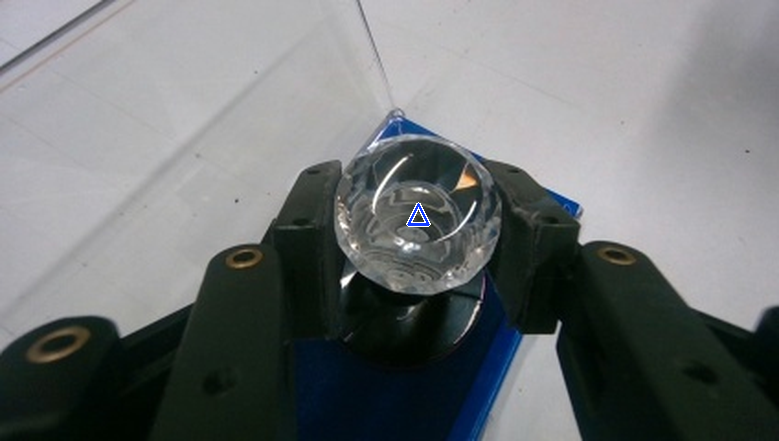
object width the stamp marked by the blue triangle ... 0.035 meters
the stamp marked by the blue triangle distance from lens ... 0.084 meters
